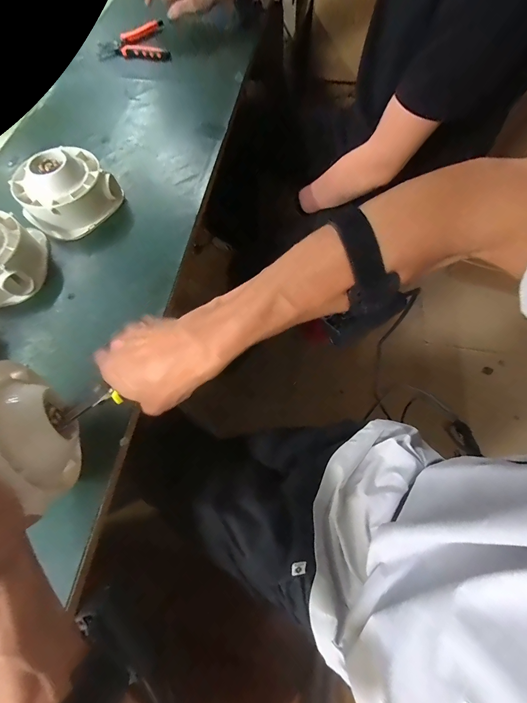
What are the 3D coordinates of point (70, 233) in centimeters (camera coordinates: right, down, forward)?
(-29.4, -17.9, 47.0)

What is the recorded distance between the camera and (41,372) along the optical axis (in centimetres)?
39.3

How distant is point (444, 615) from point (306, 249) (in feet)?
0.85

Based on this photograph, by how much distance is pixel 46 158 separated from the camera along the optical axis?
0.43 m

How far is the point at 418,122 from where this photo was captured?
49.1 cm

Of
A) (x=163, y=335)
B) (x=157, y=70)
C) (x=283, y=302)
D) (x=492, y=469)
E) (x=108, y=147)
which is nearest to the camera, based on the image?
(x=283, y=302)

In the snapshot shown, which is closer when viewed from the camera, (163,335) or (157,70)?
(163,335)

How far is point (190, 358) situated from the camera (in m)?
0.23

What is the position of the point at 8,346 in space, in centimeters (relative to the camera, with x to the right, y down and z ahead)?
(-33.9, -0.5, 40.9)

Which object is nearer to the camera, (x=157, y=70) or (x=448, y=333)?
(x=157, y=70)

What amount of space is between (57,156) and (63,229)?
98 millimetres

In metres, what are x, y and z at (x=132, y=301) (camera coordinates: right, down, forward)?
(-0.185, -0.070, 0.433)

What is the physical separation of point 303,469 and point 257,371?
0.30m

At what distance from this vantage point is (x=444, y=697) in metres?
0.18

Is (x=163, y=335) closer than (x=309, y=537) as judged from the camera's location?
Yes

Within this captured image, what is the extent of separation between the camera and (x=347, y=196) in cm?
67.1

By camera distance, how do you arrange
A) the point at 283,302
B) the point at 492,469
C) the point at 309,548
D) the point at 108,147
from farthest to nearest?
the point at 108,147 > the point at 309,548 > the point at 492,469 > the point at 283,302

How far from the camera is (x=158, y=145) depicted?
555 mm

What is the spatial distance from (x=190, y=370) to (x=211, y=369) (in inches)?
0.65

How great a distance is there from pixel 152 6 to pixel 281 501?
3.297ft

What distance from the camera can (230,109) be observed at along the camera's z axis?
58.5cm

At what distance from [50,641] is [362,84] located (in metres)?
0.95

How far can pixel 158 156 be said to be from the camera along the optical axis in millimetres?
548
